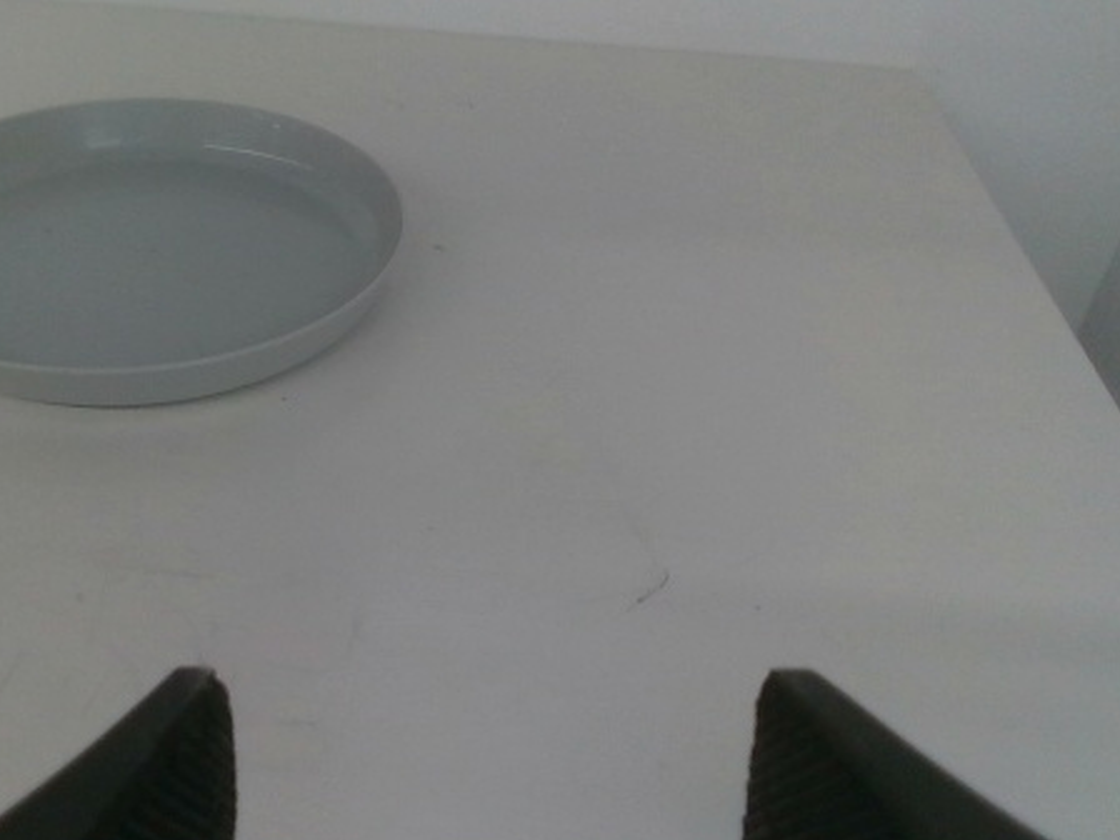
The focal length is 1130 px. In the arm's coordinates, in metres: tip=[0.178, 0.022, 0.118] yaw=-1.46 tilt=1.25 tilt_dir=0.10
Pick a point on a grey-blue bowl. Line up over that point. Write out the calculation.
Grey-blue bowl: pixel (121, 243)
Spot straight below the gripper: below the picture
Error right in the picture ~ -0.120 m
Error up in the picture ~ 0.294 m
Picture right, in the arm's axes = (cos(yaw), sin(yaw)) = (cos(-1.46), sin(-1.46)) = (0.111, -0.994)
Picture up, in the arm's axes = (-sin(yaw), cos(yaw)) = (0.994, 0.111)
Move = error right * picture right + error up * picture up = -0.120 * (0.111, -0.994) + 0.294 * (0.994, 0.111) = (0.279, 0.152) m
Goal = tip + move = (0.178, 0.022) + (0.279, 0.152) = (0.457, 0.174) m
Distance to move = sqrt(0.279**2 + 0.152**2) = 0.318 m
Already lined up (within 0.02 m)? 0.318 >= 0.02, so no
